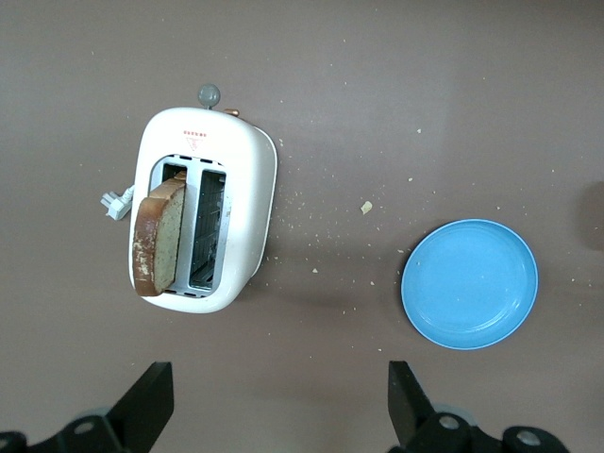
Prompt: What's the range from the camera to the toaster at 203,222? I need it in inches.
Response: 16.4 in.

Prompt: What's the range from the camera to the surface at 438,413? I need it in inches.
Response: 4.2 in.

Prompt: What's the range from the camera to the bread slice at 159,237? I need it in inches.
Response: 12.8 in.

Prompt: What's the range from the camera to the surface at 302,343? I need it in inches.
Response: 22.6 in.

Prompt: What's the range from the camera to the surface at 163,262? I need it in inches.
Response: 13.8 in.

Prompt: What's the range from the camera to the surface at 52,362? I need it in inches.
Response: 23.3 in.

